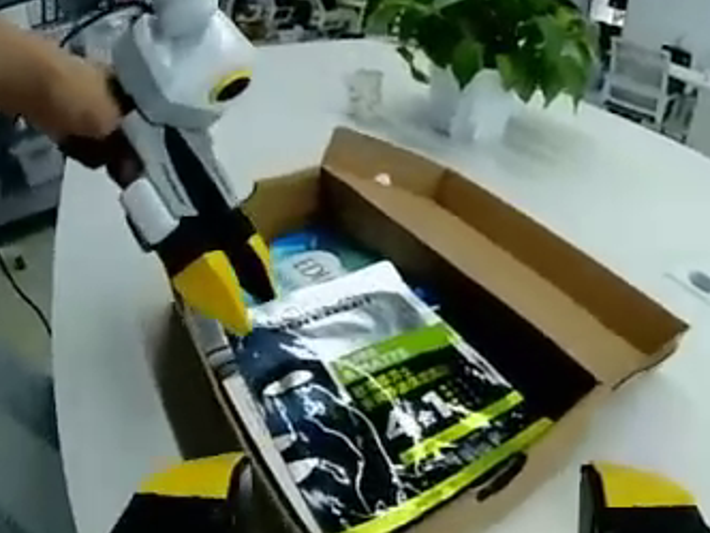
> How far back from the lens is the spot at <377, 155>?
41.9 centimetres or so.
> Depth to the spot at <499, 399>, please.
About 21.3 centimetres.
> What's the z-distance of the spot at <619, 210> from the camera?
The camera is 53.0 centimetres from the spot at <619, 210>.
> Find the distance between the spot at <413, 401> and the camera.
Maybe 21.2 centimetres.
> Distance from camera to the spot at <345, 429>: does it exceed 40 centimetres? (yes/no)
no
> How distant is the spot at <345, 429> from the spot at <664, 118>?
That's roughly 338.8 centimetres.
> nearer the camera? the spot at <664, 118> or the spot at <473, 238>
The spot at <473, 238> is closer to the camera.
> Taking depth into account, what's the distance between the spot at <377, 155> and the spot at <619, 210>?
Looks like 35.1 centimetres.
